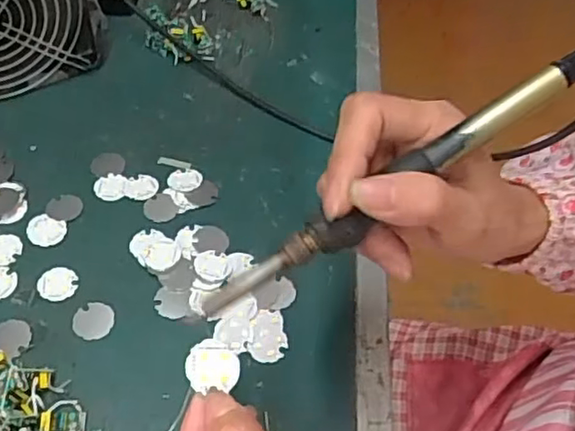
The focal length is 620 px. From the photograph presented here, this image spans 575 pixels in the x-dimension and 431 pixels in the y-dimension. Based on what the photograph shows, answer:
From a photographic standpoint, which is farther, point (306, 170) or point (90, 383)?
point (306, 170)

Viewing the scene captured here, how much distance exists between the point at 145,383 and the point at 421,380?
0.781 feet

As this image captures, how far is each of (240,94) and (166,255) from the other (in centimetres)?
16.6

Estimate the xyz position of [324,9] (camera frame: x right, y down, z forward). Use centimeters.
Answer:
(3.5, -19.4, 58.4)

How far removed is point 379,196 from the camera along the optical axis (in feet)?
0.795

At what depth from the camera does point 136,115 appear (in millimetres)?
480

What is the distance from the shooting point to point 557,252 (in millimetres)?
336

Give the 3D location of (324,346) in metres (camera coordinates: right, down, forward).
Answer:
(0.022, 0.080, 0.379)

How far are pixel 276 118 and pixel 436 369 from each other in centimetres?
23.7

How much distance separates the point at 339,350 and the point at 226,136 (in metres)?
0.191

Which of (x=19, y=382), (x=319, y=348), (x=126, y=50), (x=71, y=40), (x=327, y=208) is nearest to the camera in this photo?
(x=327, y=208)

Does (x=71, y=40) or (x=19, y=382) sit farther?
(x=71, y=40)

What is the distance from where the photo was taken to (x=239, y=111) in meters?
0.495

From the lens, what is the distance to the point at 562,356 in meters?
0.472

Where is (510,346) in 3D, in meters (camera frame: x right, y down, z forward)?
(0.181, 0.107, 0.519)

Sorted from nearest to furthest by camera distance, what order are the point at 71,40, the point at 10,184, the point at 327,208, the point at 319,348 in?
the point at 327,208
the point at 319,348
the point at 10,184
the point at 71,40

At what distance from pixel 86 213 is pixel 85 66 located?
148mm

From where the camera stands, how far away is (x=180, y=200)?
436 mm

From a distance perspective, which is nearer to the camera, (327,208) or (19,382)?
(327,208)

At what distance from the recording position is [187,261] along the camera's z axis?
1.326 feet

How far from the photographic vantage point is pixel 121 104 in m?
0.489

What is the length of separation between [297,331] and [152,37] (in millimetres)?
294

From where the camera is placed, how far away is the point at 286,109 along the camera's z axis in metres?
0.501
